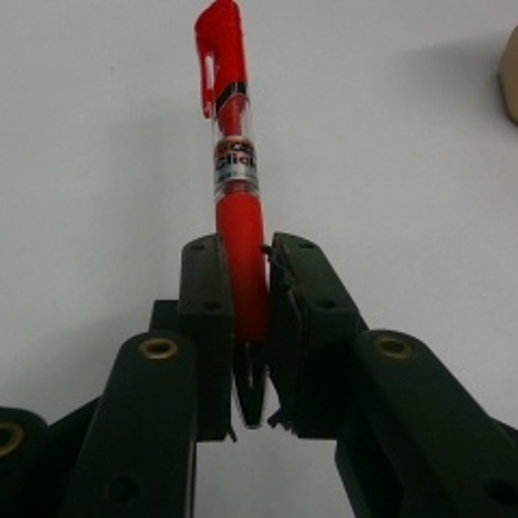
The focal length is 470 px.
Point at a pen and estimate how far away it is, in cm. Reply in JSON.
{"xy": [221, 39], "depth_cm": 14.9}
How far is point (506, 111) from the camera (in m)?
0.23
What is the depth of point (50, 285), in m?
0.17
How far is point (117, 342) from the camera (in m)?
0.16
